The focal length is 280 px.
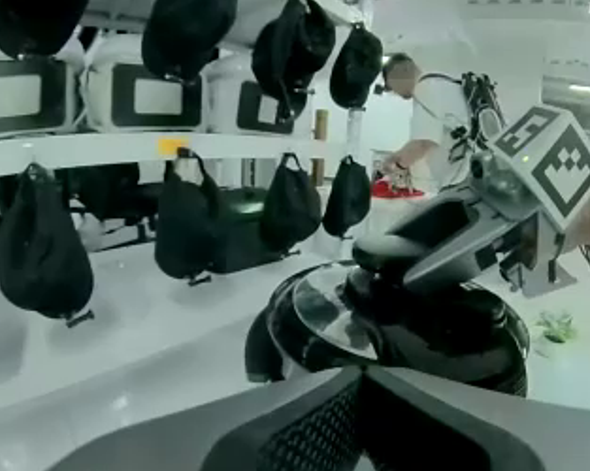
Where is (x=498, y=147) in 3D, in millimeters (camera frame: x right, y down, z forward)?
(171, -76, 196)

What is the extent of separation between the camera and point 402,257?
0.22 meters

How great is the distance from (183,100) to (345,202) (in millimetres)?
528

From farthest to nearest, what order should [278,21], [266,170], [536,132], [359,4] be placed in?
[266,170] > [359,4] > [278,21] > [536,132]

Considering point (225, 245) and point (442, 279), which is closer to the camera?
point (442, 279)

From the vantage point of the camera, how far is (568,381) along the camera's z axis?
0.35 m

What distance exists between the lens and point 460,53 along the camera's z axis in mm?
3369

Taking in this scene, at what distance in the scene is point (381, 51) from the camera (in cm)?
72.0

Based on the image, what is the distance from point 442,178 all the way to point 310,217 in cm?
88.6

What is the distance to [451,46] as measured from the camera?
3.40 meters

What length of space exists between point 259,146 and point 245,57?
33.9 centimetres

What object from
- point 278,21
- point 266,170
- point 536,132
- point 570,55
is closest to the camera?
point 536,132

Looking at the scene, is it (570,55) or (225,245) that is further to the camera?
(570,55)

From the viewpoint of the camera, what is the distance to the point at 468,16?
7.780ft

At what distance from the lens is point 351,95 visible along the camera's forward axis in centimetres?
78.7

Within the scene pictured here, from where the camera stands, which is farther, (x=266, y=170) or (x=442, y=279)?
(x=266, y=170)

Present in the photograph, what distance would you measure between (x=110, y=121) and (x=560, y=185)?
78.0cm

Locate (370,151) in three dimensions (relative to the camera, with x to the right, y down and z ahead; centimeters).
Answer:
(119.5, -137.4, 439.1)

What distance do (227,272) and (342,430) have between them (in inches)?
33.12

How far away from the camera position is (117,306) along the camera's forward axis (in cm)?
68.4

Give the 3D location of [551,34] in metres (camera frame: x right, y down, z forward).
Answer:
(2.963, -2.478, 2.093)

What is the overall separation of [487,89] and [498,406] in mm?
1476

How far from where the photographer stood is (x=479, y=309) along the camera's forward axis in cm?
17.5
